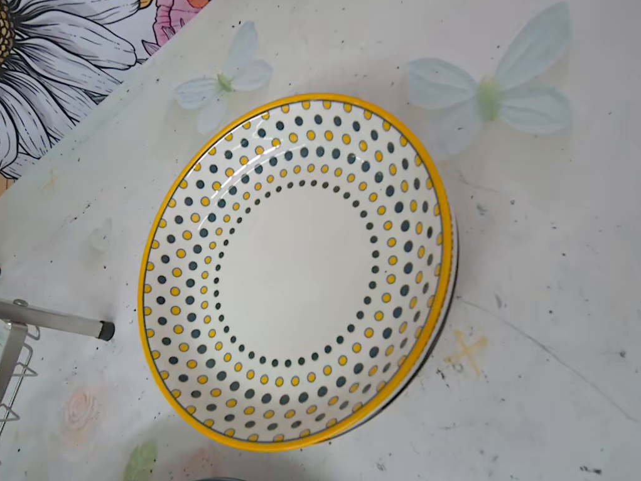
**Question:** Is point (160, 93) out past 100 cm from the camera?
1. No
2. Yes
**Answer:** 1

**Question:** Tell me if point (525, 432) is beyond 10 cm from the camera.
1. No
2. Yes
**Answer:** 2

**Question:** Kindly provide the distance between point (46, 302) and point (525, 432).
1. 111 cm
2. 71 cm
3. 29 cm
4. 45 cm
**Answer:** 4

**Question:** Give me the depth of point (46, 302).
1. 88 cm
2. 43 cm
**Answer:** 2

**Question:** Out of point (577, 264) and point (7, 75), which is closer in?
1. point (7, 75)
2. point (577, 264)
**Answer:** 2

**Question:** distance from camera to point (546, 140)?
1. 16 cm
2. 27 cm
**Answer:** 2

